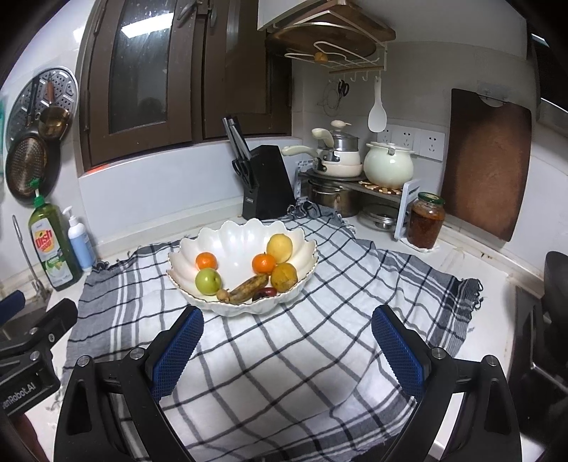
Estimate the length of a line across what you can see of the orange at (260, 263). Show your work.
True size ≈ 4.6 cm
Opposite edges: (252, 263), (275, 263)
Size in the image = 275 − 252 = 23 px
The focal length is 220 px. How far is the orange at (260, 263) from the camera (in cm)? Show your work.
Depth = focal length × true size / size in the image = 220 × 4.6 / 23 = 44.0 cm
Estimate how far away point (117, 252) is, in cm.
50.8
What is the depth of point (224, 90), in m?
0.580
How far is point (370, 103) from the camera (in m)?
0.568
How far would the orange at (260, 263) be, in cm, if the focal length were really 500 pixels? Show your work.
Depth = focal length × true size / size in the image = 500 × 4.6 / 23 = 100.0 cm
